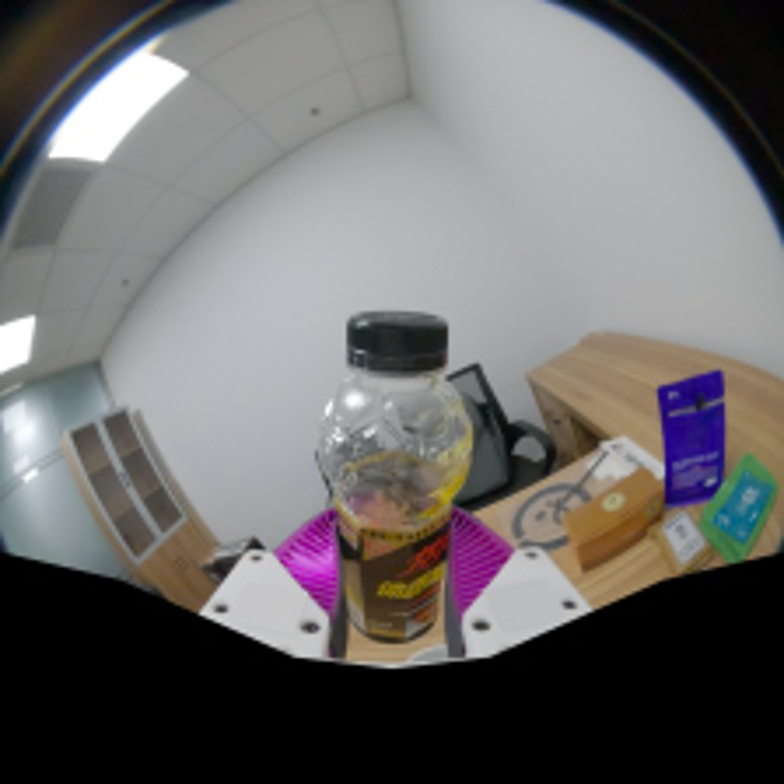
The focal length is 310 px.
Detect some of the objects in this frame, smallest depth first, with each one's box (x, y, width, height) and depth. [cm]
1. small brown box: [564, 469, 101, 101]; 28.6 cm
2. black office chair: [448, 364, 108, 147]; 111.0 cm

